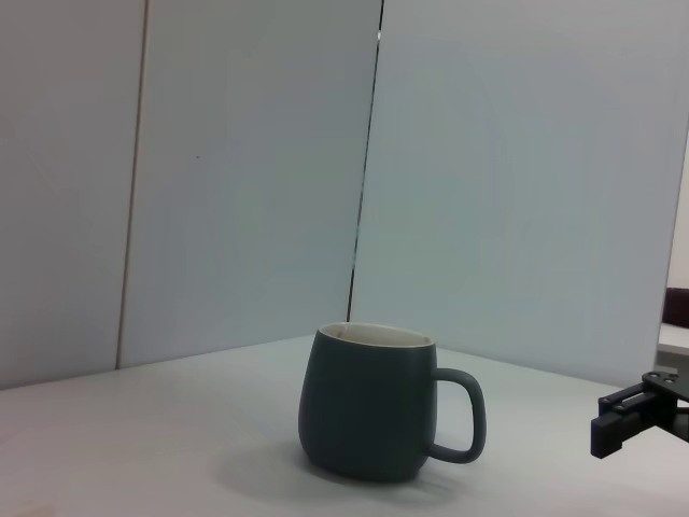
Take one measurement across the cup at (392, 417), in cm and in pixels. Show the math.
Actual span: about 10.9 cm
Edges: (383, 482), (406, 329)
Apparent span = sqrt((406 - 383)^2 + (482 - 329)^2) = 155 px
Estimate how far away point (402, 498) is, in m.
0.39
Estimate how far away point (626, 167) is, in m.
0.73
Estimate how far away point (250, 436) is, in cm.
46.9
